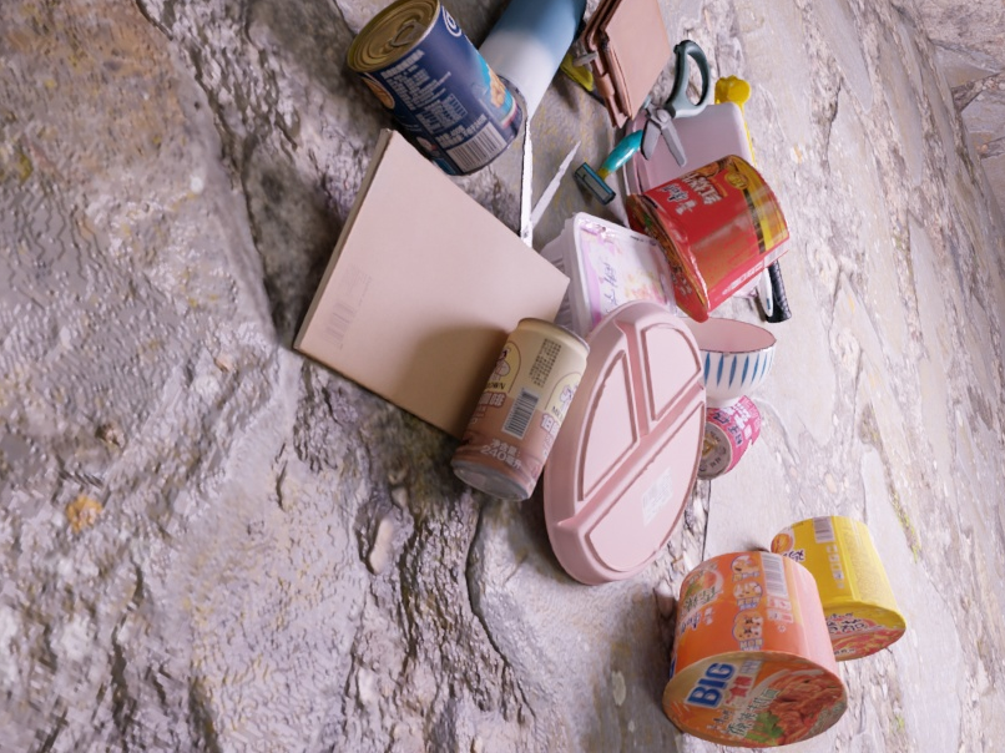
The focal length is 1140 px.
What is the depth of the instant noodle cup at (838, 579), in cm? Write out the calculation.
Endpoints: (805, 519), (883, 648)
Actual size ≈ 15.7 cm
Apparent size = sqrt((883 - 805)^2 + (648 - 519)^2) = 151 px
Distance = focal length * actual size / apparent size = 1140 * 15.7 / 151 = 118.5 cm
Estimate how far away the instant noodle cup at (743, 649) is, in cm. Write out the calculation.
Endpoints: (754, 550), (754, 747)
Actual size ≈ 16.7 cm
Apparent size = 747 - 550 = 197 px
Distance = focal length * actual size / apparent size = 1140 * 16.7 / 197 = 96.6 cm
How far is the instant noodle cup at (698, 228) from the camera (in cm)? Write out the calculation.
Endpoints: (633, 193), (706, 320)
Actual size ≈ 13.8 cm
Apparent size = sqrt((706 - 633)^2 + (320 - 193)^2) = 146 px
Distance = focal length * actual size / apparent size = 1140 * 13.8 / 146 = 107.8 cm
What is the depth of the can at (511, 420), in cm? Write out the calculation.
Endpoints: (559, 325), (484, 492)
Actual size ≈ 12.5 cm
Apparent size = sqrt((559 - 484)^2 + (492 - 325)^2) = 183 px
Distance = focal length * actual size / apparent size = 1140 * 12.5 / 183 = 77.9 cm
